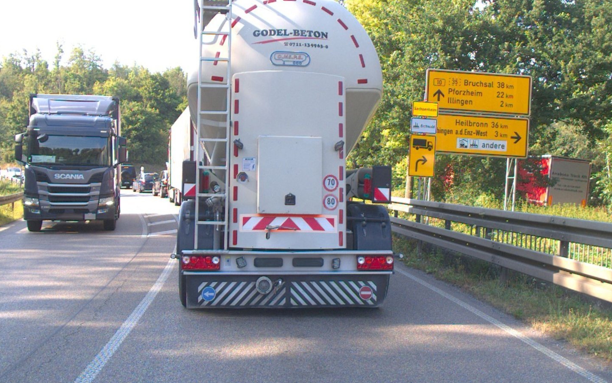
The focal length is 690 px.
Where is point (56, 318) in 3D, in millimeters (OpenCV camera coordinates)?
(-2727, 1323, 7542)

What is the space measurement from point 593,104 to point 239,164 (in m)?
18.8

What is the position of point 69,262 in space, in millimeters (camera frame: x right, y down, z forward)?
(-4313, 1223, 12523)

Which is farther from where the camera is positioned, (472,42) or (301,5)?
(472,42)

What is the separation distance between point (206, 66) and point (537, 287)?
5.25 m

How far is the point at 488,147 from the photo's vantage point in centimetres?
1781

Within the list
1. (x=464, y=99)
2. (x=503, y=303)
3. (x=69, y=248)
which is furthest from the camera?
(x=464, y=99)

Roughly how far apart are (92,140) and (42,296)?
1294 centimetres

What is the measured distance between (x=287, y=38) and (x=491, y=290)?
14.2ft

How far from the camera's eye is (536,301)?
8.49 m

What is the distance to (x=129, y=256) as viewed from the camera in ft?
44.0

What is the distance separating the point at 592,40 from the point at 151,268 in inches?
733

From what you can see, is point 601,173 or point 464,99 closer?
point 601,173

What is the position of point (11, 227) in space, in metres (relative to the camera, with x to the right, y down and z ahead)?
(-9.09, 1.04, 21.19)

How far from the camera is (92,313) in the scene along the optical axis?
25.5 feet

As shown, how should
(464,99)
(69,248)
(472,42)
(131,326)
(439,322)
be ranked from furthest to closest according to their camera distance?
(472,42) → (464,99) → (69,248) → (439,322) → (131,326)

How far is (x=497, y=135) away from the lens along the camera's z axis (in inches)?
703

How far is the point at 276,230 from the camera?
778 centimetres

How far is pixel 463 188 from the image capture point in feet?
91.3

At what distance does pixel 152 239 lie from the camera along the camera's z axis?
17.1 meters

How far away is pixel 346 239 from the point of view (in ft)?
25.9

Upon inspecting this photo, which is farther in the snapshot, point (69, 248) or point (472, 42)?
point (472, 42)

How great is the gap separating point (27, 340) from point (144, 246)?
9.02 m
